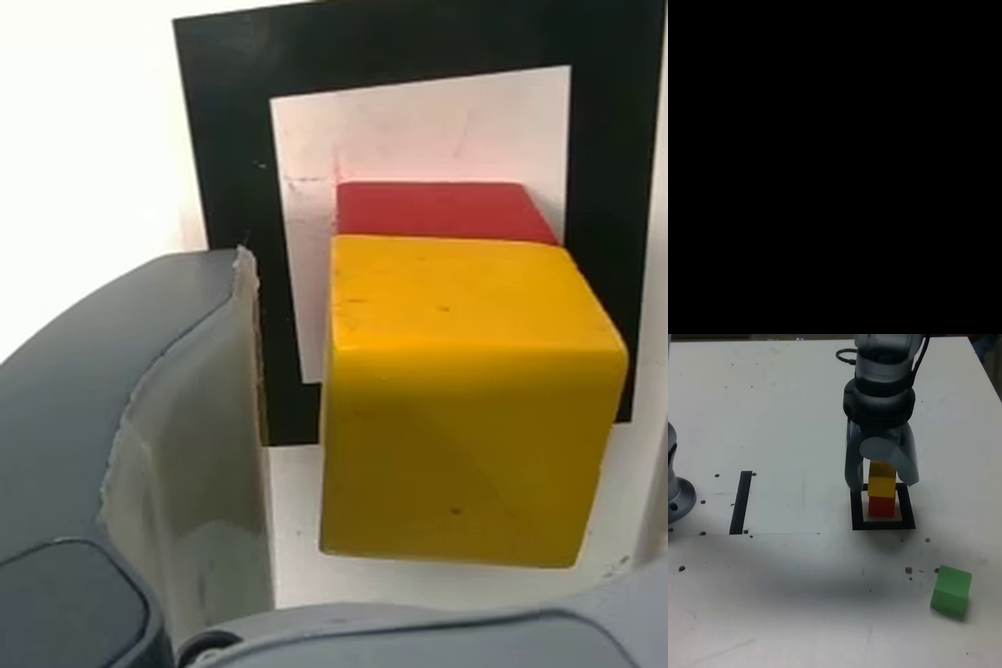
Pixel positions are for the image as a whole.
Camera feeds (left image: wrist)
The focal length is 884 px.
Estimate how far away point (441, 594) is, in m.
0.247
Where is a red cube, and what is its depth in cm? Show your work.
Location: (441, 210)
Edges: (338, 204), (545, 214)
Apparent span = √((545 − 338)² + (214 − 204)²) = 207 px
Real span ≈ 4.0 cm
Depth = focal length × real span / apparent span = 884 × 4.0 / 207 = 17.1 cm
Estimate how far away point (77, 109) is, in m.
0.190
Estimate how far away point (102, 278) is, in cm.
20.8
